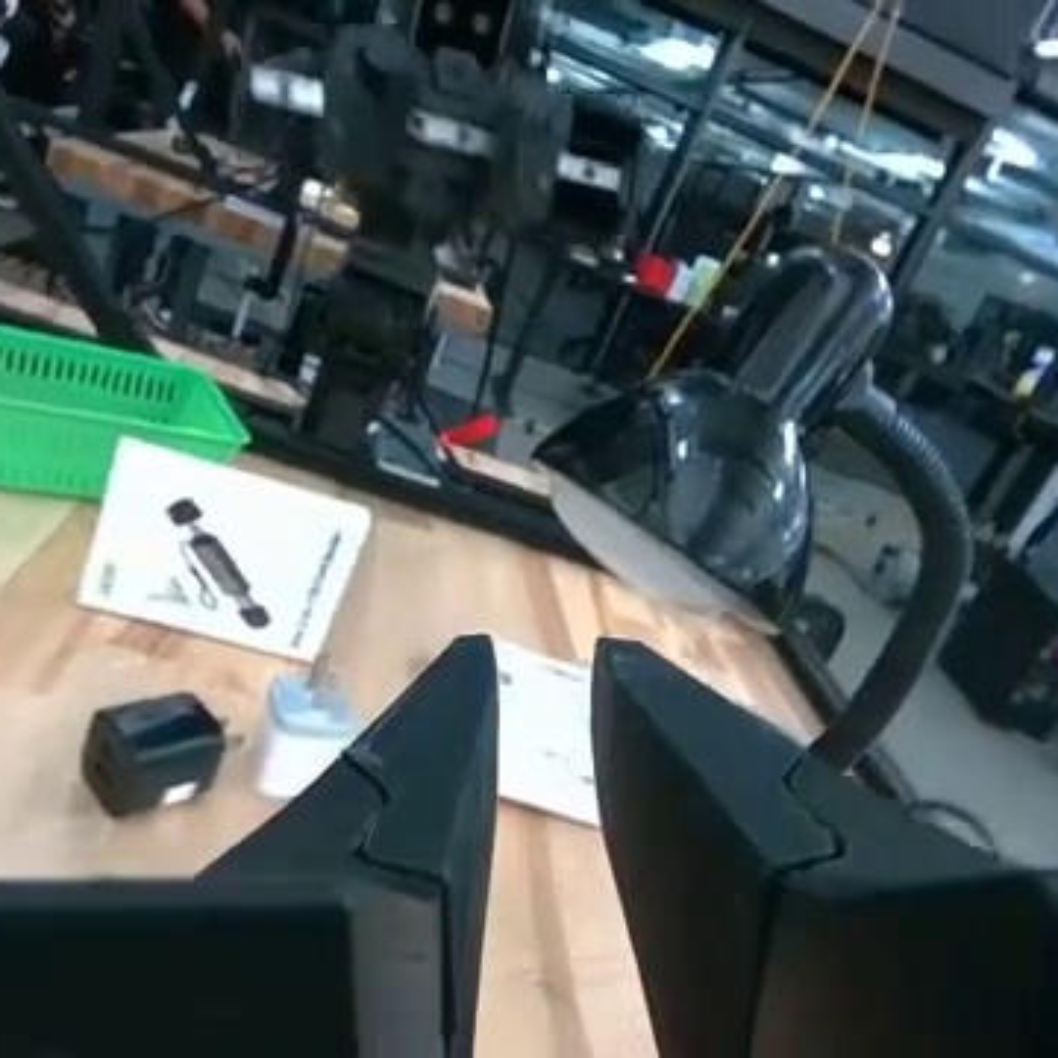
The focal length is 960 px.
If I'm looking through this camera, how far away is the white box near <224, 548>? 441 millimetres
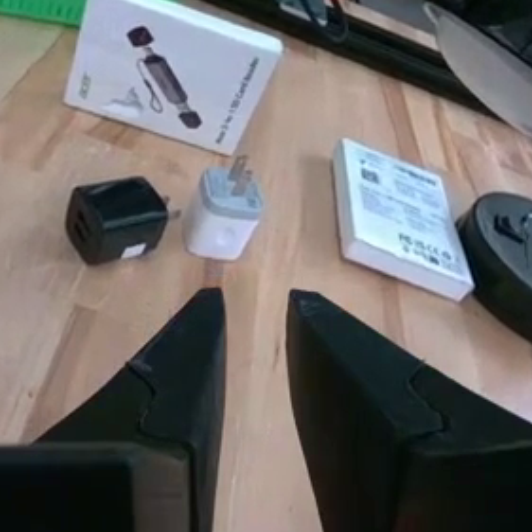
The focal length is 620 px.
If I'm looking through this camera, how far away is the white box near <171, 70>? 375 millimetres
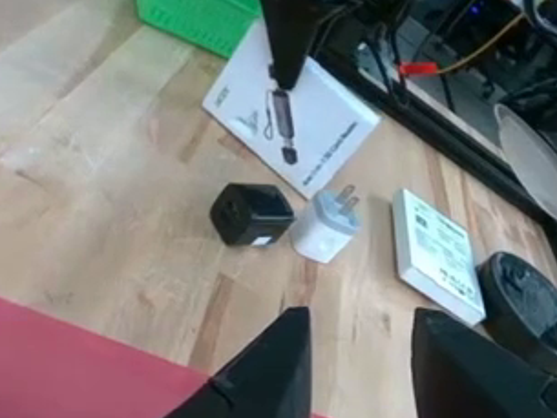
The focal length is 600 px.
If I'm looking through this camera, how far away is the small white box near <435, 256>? 495 millimetres
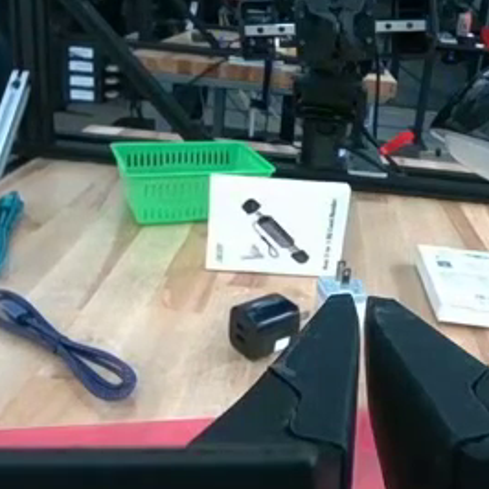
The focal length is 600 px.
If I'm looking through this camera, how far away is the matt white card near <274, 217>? 504 millimetres
